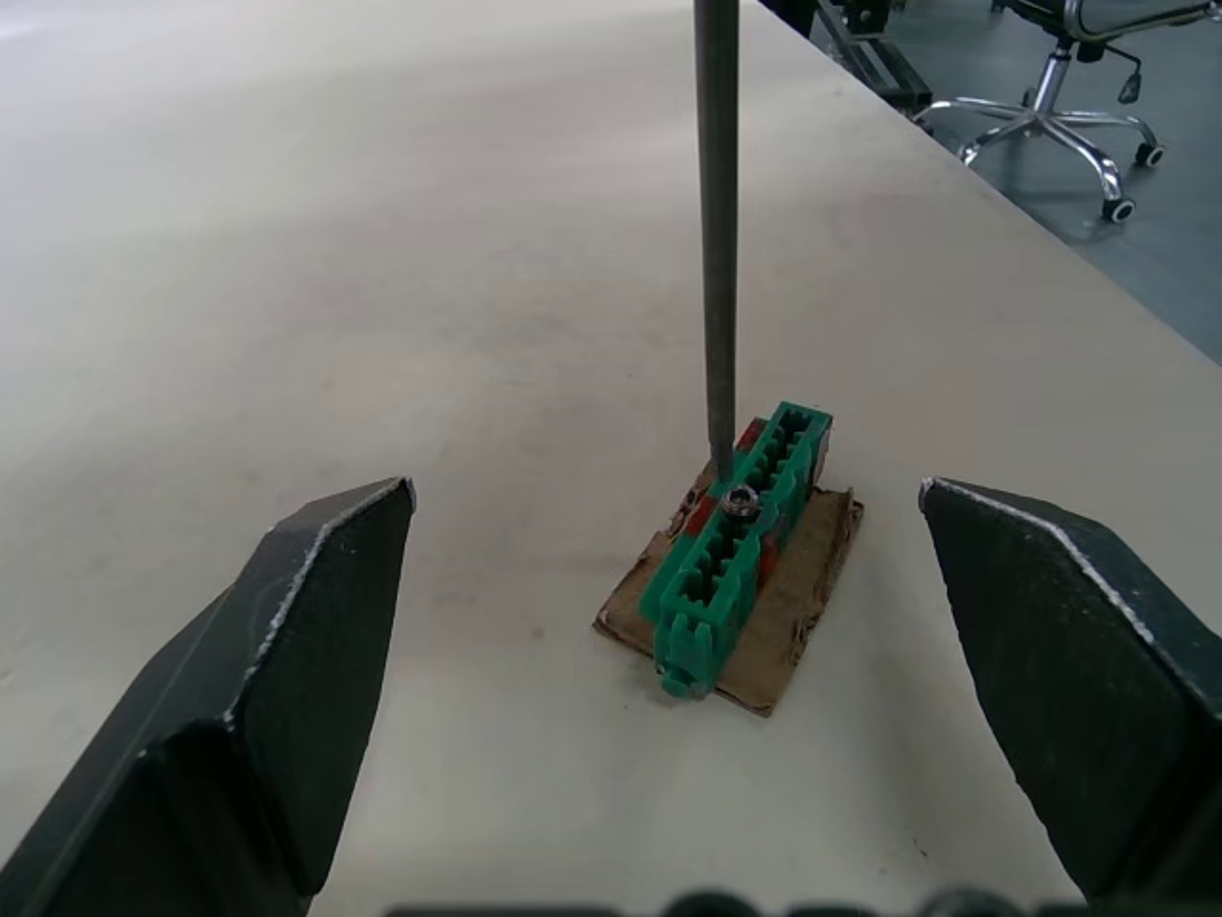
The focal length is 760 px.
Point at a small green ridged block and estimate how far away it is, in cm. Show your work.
Location: (697, 600)
Edge pixels: (688, 524), (772, 565)
Apparent size = √((772 − 688)² + (565 − 524)²) = 93 px
True size ≈ 1.3 cm
Depth = focal length × true size / apparent size = 760 × 1.3 / 93 = 10.6 cm
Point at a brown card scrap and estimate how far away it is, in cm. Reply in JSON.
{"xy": [791, 602], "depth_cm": 11.0}
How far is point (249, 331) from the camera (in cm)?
17.1
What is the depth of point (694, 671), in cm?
9.7
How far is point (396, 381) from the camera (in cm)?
15.5
